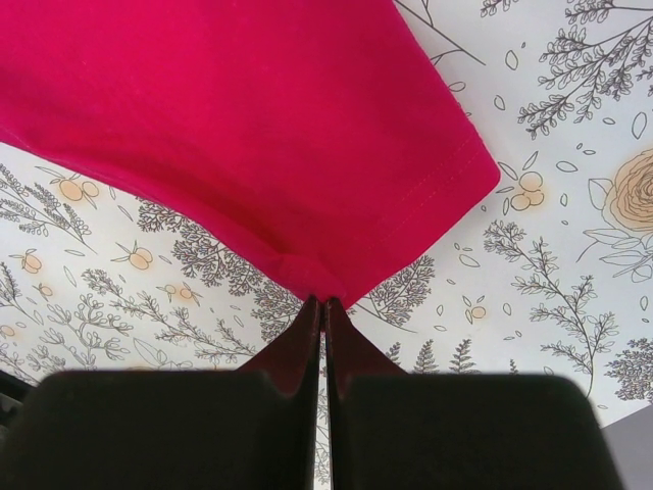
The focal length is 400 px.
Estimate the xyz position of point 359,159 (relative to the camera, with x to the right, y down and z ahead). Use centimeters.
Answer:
(1.4, -3.8, 17.1)

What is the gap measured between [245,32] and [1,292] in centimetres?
21.8

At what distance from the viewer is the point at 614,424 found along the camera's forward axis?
0.235 m

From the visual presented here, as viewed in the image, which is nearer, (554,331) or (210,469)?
(210,469)

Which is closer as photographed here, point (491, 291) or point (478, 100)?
point (478, 100)

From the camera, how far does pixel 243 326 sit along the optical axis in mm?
231

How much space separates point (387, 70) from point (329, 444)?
13.7cm

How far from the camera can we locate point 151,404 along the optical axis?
32 mm

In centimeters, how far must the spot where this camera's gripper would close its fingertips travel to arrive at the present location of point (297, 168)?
6.1

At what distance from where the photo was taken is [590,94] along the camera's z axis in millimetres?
150

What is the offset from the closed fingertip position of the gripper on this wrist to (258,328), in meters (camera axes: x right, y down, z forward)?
(-0.038, 0.026, 0.081)

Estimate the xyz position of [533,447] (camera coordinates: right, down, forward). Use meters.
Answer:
(0.016, 0.015, 0.030)

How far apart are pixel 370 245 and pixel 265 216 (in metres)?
0.051

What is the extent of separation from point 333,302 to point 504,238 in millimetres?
98

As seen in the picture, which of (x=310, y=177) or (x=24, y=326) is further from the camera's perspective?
(x=24, y=326)

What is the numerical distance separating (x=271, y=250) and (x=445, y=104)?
9.6 centimetres

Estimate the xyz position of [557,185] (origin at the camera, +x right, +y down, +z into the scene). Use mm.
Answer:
(98, -27, 168)

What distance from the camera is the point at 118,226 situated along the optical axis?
206 millimetres

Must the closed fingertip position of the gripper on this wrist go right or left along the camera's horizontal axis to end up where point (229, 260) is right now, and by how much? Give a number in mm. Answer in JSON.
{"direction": "left", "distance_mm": 49}

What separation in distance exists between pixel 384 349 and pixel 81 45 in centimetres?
20.1

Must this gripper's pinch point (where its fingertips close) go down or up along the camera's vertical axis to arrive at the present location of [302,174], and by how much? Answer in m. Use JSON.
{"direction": "up", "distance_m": 0.052}

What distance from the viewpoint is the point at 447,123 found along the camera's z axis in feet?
0.521

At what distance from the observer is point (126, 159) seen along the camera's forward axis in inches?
7.01

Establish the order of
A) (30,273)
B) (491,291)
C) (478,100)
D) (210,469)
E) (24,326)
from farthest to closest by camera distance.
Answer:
(24,326) > (30,273) > (491,291) > (478,100) > (210,469)

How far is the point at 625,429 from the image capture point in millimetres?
236

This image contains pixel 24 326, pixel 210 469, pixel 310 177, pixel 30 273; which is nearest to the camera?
pixel 210 469

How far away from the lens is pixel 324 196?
0.590 ft
